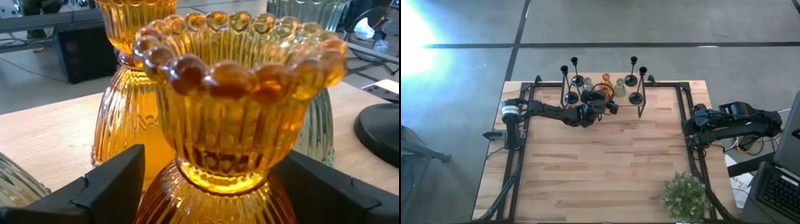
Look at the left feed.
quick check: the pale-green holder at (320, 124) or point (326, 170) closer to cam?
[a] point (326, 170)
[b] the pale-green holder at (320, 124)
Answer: [a] point (326, 170)
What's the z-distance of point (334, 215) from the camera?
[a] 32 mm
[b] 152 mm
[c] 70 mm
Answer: [c] 70 mm
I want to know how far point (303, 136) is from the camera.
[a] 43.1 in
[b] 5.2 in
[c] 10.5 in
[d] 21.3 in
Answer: [b] 5.2 in
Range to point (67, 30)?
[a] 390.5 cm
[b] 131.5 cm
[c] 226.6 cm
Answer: [c] 226.6 cm
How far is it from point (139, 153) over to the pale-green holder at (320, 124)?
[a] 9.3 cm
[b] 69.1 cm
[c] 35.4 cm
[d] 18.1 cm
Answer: [a] 9.3 cm
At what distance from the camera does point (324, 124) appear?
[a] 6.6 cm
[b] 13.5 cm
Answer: [b] 13.5 cm
